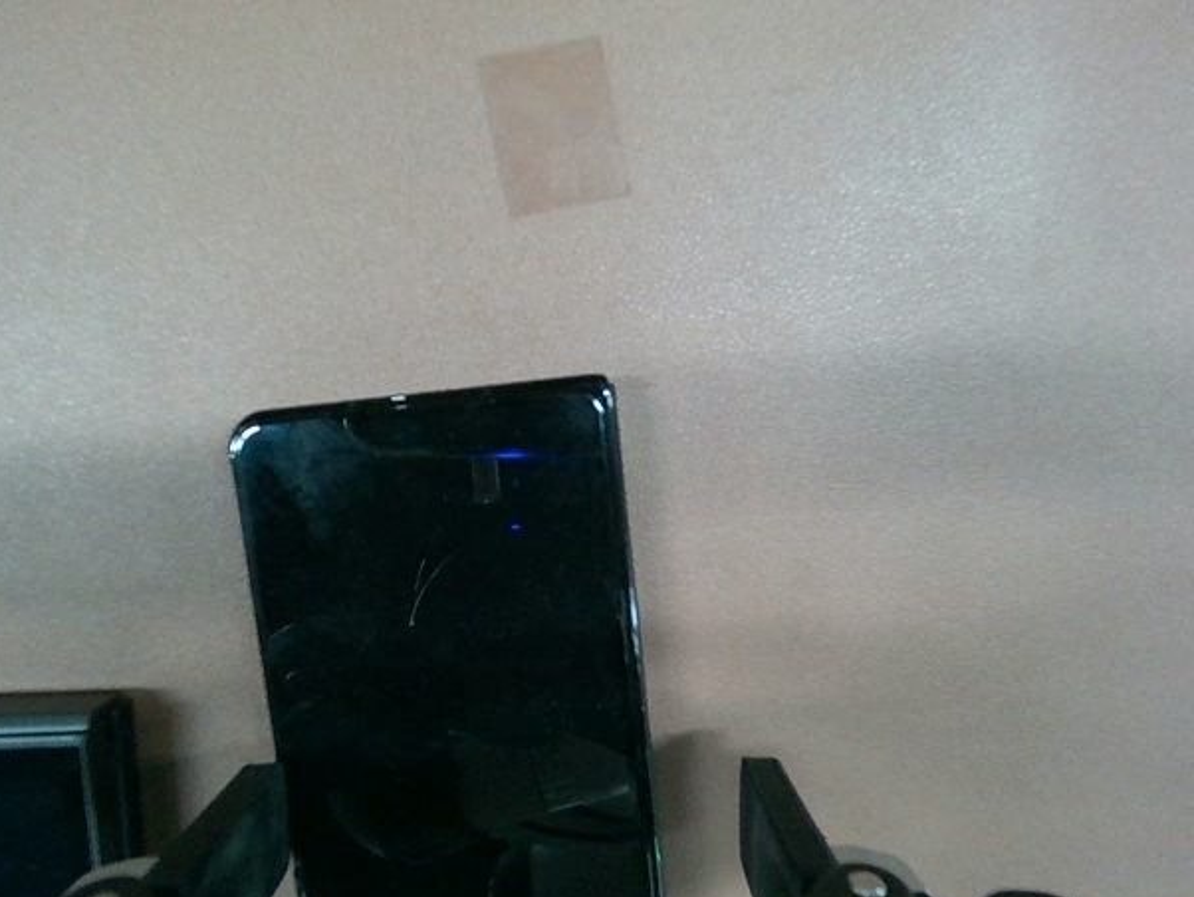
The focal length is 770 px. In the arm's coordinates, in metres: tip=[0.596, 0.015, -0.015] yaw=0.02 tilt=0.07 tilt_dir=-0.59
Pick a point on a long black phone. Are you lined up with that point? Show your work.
Long black phone: at (443, 655)
Spot straight below the gripper: (517, 775)
Offset right in the picture ≈ -0.013 m
Offset up in the picture ≈ 0.034 m
Picture right, in the arm's axes = (cos(yaw), sin(yaw)) = (cos(0.02), sin(0.02)) = (1.000, 0.020)
Picture up, in the arm's axes = (-sin(yaw), cos(yaw)) = (-0.020, 1.000)
Move = offset right × picture right + offset up × picture up = -0.013 × (1.000, 0.020) + 0.034 × (-0.020, 1.000) = (-0.014, 0.034) m
Goal = tip + move = (0.596, 0.015) + (-0.014, 0.034) = (0.582, 0.049) m
Distance to move = √((-0.014)² + 0.034²) = 0.037 m
Lined up (within 0.02 m)? 0.037 ≥ 0.02, so no
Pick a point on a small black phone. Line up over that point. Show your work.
Small black phone: at (12, 804)
Spot straight below the gripper: (517, 775)
Offset right in the picture ≈ -0.093 m
Offset up in the picture ≈ 0.008 m, ignoring height (the point only appears below the landing spot because of the viewpoint)
Picture right, in the arm's axes = (cos(yaw), sin(yaw)) = (cos(0.02), sin(0.02)) = (1.000, 0.020)
Picture up, in the arm's axes = (-sin(yaw), cos(yaw)) = (-0.020, 1.000)
Move = offset right × picture right + offset up × picture up = -0.093 × (1.000, 0.020) + 0.008 × (-0.020, 1.000) = (-0.093, 0.006) m
Goal = tip + move = (0.596, 0.015) + (-0.093, 0.006) = (0.503, 0.021) m
Distance to move = √((-0.093)² + 0.006²) = 0.093 m
Lined up before moving (within 0.02 m)? 0.093 ≥ 0.02, so no
